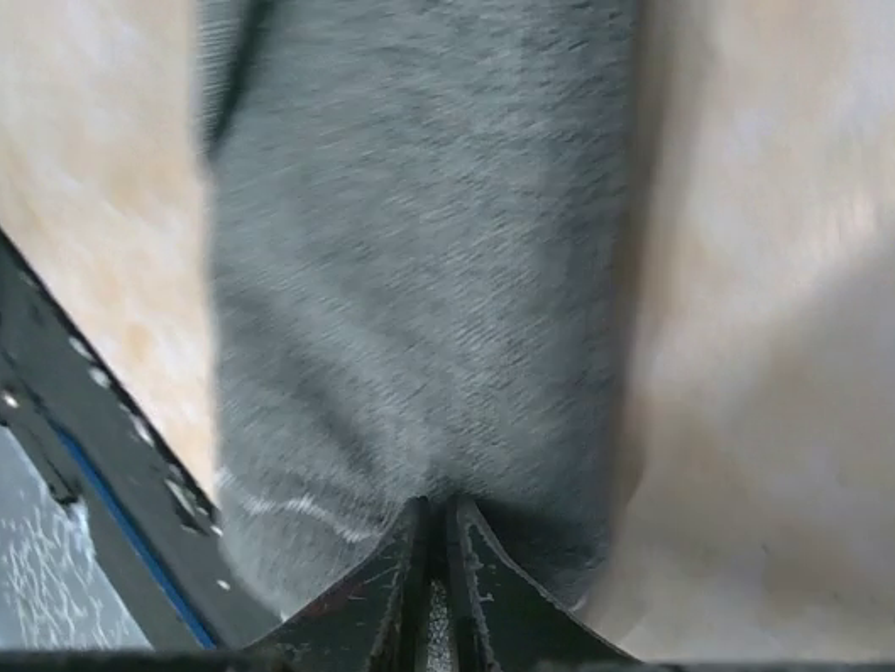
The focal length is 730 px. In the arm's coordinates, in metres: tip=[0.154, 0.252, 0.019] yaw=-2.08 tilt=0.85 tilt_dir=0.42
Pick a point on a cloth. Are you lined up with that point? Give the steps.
Cloth: pixel (413, 127)
Where the gripper would land, going straight down: (474, 493)
Gap right in the image ~ -0.009 m
Gap up in the image ~ 0.073 m
Image right, in the arm's axes = (cos(yaw), sin(yaw)) = (cos(-2.08), sin(-2.08)) = (-0.487, -0.873)
Image up, in the arm's axes = (-sin(yaw), cos(yaw)) = (0.873, -0.487)
Move = gap right * image right + gap up * image up = -0.009 * (-0.487, -0.873) + 0.073 * (0.873, -0.487) = (0.068, -0.028) m
Goal = tip + move = (0.154, 0.252) + (0.068, -0.028) = (0.222, 0.224) m
Length of the move = sqrt(0.068**2 + (-0.028)**2) = 0.074 m
Lined up (within 0.02 m)? 0.074 >= 0.02, so no
